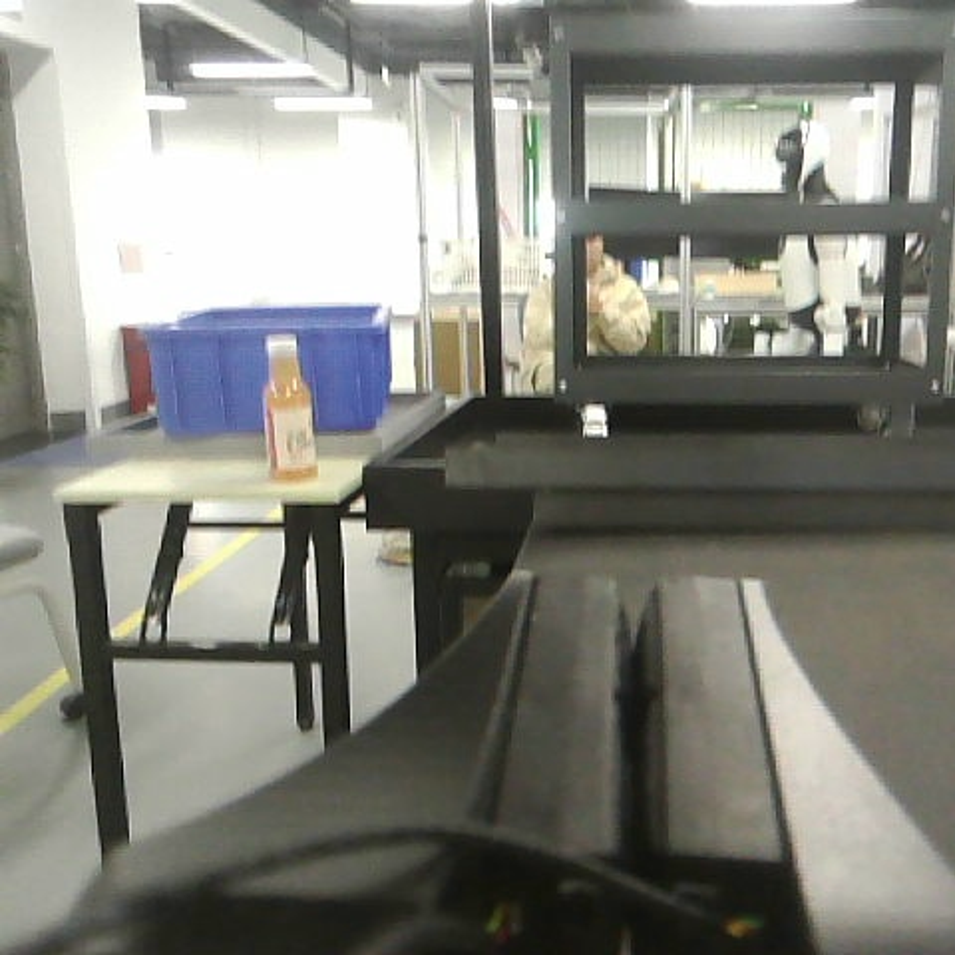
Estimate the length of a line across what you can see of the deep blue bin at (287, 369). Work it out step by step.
Physical size ≈ 31.6 cm
Endpoints: (153, 373), (389, 366)
Size in the image = sqrt((389 - 153)^2 + (373 - 366)^2) = 236 px
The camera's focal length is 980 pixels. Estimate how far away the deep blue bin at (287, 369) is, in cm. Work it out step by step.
Distance = focal length * physical size / size in the image = 980 * 31.6 / 236 = 131.2 cm
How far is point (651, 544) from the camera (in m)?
0.92
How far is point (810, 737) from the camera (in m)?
0.09
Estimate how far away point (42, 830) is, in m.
1.64
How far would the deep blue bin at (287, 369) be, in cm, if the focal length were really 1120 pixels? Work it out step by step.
Distance = focal length * physical size / size in the image = 1120 * 31.6 / 236 = 150.0 cm
